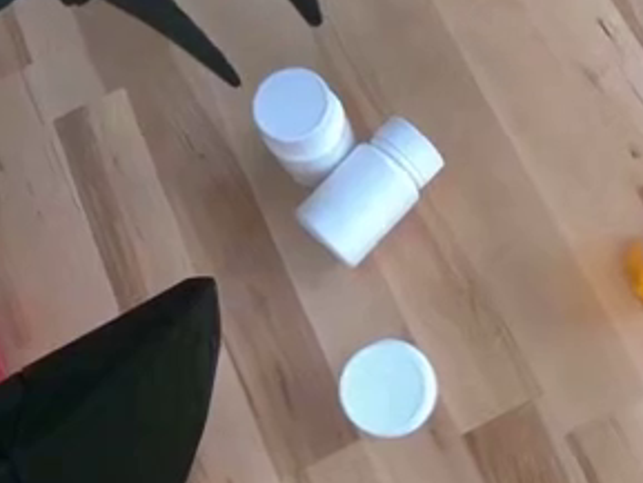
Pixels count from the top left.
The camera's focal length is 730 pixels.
The estimated depth of the lone upright bottle seen at 388,386 from the camera is 11 inches.
